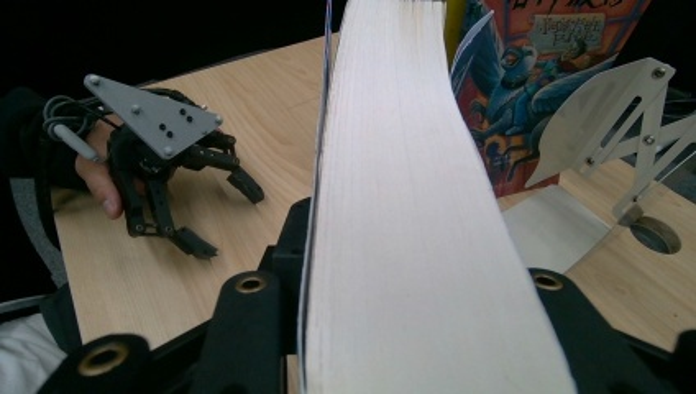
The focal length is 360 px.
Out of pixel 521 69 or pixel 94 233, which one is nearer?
pixel 521 69

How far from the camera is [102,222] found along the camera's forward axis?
35.5cm

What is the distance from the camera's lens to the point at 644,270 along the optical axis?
1.147ft

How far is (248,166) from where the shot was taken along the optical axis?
41.4 centimetres

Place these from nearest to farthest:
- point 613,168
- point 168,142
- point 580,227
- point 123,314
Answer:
point 168,142 → point 123,314 → point 580,227 → point 613,168

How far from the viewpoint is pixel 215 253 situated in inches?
12.56

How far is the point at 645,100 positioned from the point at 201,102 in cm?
50.0

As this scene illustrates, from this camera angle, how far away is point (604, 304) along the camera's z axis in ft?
1.062

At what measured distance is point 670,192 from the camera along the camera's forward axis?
0.420 metres

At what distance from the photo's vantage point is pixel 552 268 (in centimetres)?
34.3

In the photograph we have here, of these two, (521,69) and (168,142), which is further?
(521,69)

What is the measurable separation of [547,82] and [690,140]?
0.121m

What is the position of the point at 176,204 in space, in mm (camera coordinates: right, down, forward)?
(-180, 8, 375)

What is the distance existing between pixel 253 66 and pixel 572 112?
0.436 m

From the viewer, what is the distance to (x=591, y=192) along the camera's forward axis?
413mm

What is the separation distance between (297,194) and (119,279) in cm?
18.4

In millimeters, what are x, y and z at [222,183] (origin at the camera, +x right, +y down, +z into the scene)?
(-139, -16, 396)

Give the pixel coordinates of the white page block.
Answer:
(411,214)
